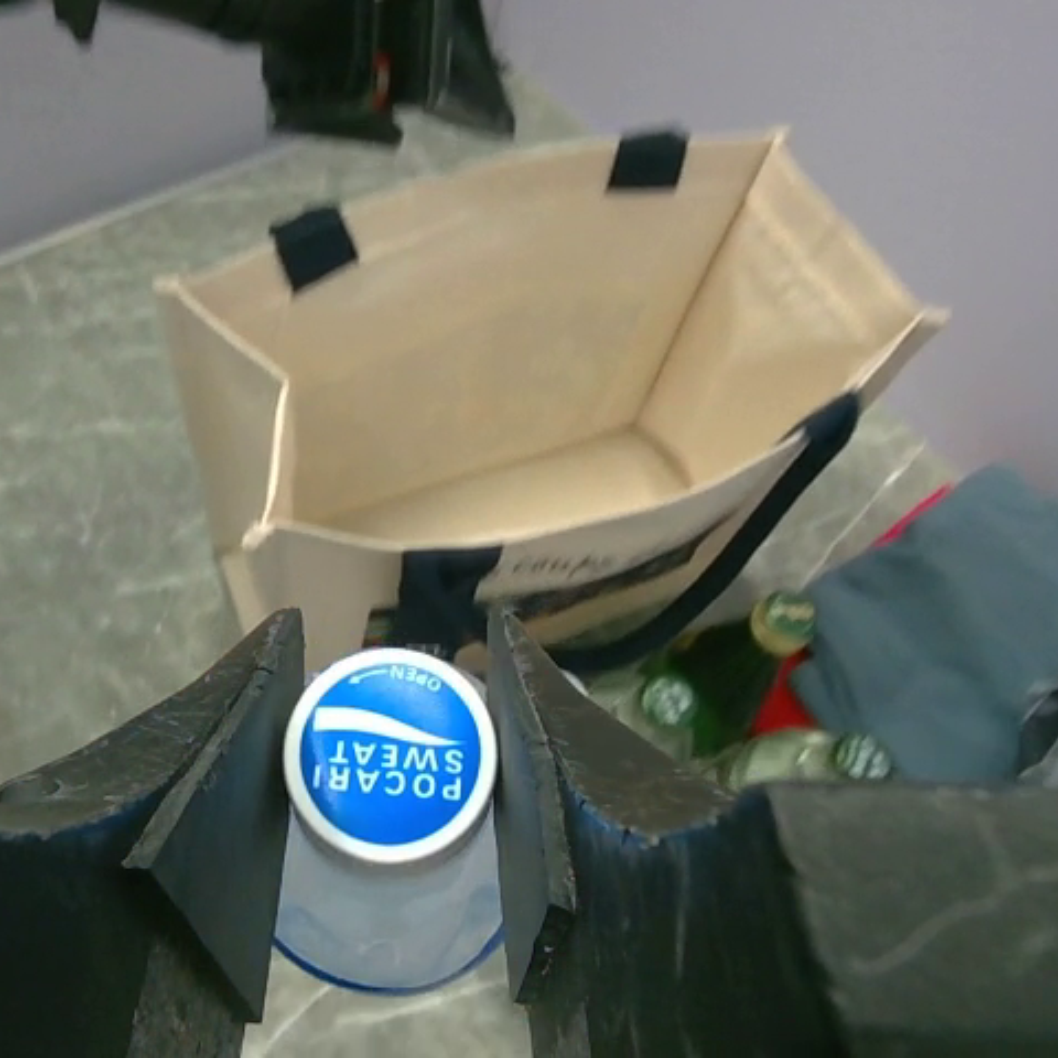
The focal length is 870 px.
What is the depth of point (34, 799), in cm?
7.0
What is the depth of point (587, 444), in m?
0.654
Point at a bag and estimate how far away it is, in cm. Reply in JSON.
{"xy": [519, 380], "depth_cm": 56.6}
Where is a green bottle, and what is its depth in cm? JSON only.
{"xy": [787, 754], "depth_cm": 42.7}
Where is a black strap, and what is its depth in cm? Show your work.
Location: (316, 247)
Opposite edges: (300, 215), (326, 274)
Size in the image = sqrt((326 - 300)^2 + (274 - 215)^2) = 64 px
True size: about 2.8 cm
Distance = focal length * true size / size in the image = 870 * 2.8 / 64 = 38.1 cm
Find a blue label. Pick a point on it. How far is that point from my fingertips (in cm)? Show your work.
Where the fingertips would meet: at (393, 632), depth: about 14.9 cm
Blue label: at (391, 748), depth: about 11.7 cm
Ahead = object depth - fingertip depth = 11.7 - 14.9 = -3.2 cm
Right of the fingertips: about 0.1 cm
Down from the fingertips: about 1.2 cm
Total distance = sqrt(ahead^2 + right^2 + down^2) = sqrt((-3.2)^2 + 0.1^2 + 1.2^2) = 3.4 cm
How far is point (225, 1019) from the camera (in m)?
0.095
